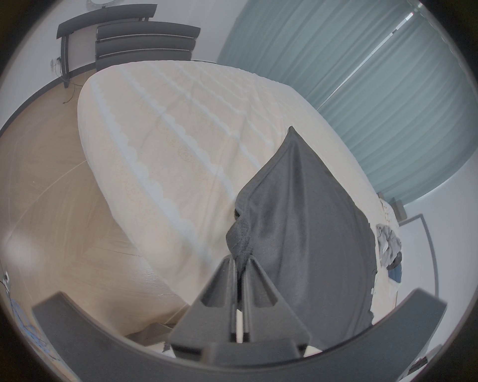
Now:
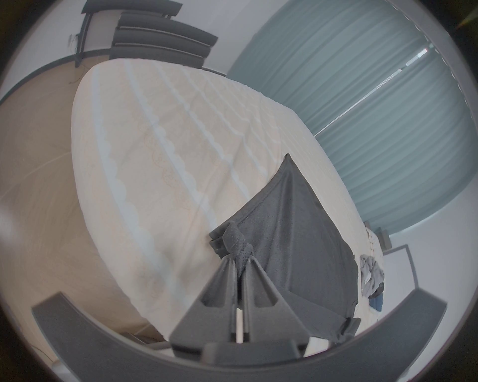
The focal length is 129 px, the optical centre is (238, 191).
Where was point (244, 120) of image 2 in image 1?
[243, 100]
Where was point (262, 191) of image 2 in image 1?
[271, 160]
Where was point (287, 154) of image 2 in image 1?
[291, 127]
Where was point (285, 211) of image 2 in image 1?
[295, 177]
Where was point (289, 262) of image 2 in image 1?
[306, 223]
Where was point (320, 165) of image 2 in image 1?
[326, 136]
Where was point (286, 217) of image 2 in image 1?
[297, 182]
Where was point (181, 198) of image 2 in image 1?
[198, 170]
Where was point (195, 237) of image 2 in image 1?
[216, 202]
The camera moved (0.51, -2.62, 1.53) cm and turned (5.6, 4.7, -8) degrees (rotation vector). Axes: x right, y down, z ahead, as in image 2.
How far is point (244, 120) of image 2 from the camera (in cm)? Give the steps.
Match in image 1: (243, 100)
Lens distortion: too large to triangulate
Estimated depth ≈ 31.2 cm
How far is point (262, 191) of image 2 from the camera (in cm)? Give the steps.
Match in image 1: (271, 160)
Lens distortion: small
With the camera's turn undone = (271, 160) rotated by (-5.6, -4.7, 8) degrees = (262, 177)
Parallax in y = 177 − 191 = -14 px
Pixels from centre = 177 − 191 = -14 px
Depth = (focal length × move down − pixels from centre × move ahead) / parallax = (129 × (-2.62) − (-14) × 1.53) / (-14) = (-337.98 − (-21.42)) / (-14) = -316.56 / (-14) = 22.6 cm
